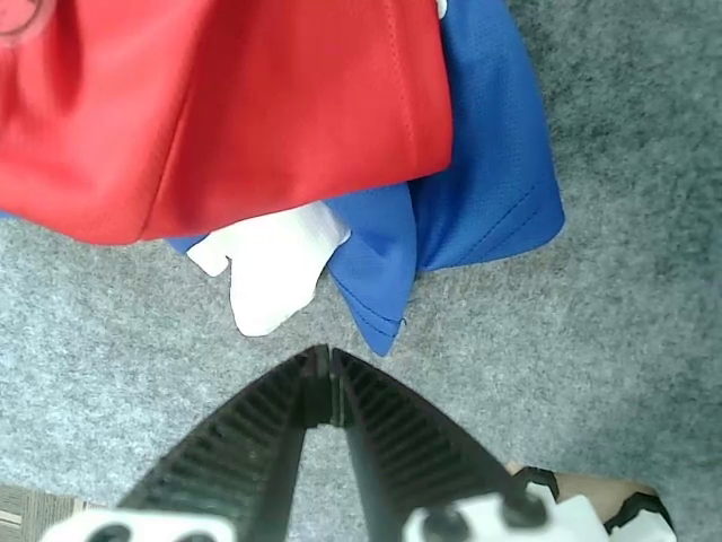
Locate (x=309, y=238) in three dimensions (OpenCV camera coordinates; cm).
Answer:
(-1.8, -1.2, 18.2)

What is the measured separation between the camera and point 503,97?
0.549ft

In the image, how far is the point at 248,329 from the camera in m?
0.218

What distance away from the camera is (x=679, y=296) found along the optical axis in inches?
8.63

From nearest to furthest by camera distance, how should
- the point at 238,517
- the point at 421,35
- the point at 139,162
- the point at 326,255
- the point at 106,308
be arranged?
the point at 238,517
the point at 139,162
the point at 421,35
the point at 326,255
the point at 106,308

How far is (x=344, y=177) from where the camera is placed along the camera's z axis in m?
0.150

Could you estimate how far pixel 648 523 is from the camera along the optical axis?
244mm

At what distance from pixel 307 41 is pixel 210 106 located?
36mm

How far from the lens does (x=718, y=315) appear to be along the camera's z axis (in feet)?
0.722

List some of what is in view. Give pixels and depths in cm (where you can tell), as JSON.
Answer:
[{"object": "blue mesh shirt", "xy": [485, 169]}, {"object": "shiny red jersey shirt", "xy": [204, 102], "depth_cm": 11.6}]

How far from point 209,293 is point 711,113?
0.730ft

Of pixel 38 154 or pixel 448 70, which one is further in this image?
pixel 448 70

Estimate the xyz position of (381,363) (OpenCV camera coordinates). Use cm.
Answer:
(1.1, 4.2, 23.9)

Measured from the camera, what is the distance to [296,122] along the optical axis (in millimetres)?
139

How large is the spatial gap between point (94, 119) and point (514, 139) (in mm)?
124

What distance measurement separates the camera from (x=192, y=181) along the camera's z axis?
12.0cm

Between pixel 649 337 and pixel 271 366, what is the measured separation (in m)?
0.171

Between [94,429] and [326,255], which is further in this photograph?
[94,429]
